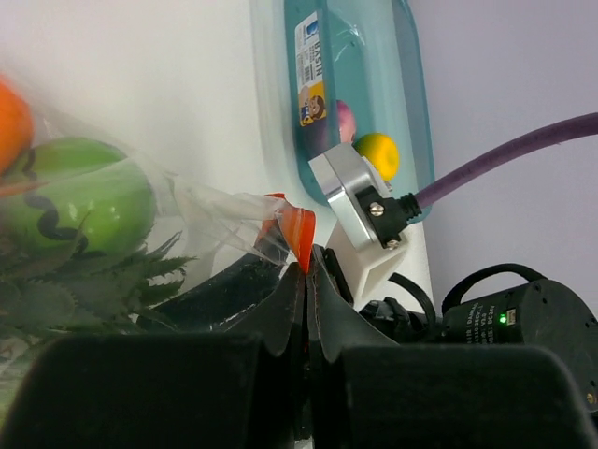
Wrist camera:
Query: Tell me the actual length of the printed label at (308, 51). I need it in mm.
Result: 122 millimeters
